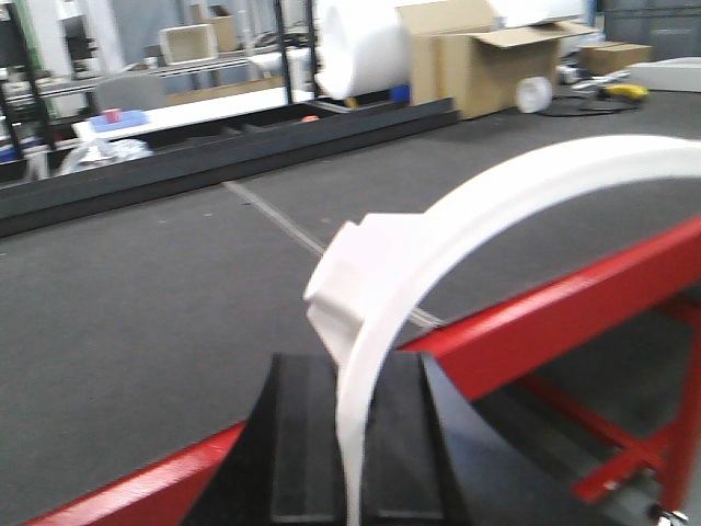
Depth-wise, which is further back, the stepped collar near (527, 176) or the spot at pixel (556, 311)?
the spot at pixel (556, 311)

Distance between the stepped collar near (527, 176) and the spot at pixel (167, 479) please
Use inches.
21.2 in

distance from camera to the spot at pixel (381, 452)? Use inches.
3.3 in

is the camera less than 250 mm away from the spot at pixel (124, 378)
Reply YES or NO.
NO

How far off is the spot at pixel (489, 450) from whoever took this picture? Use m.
0.080 m

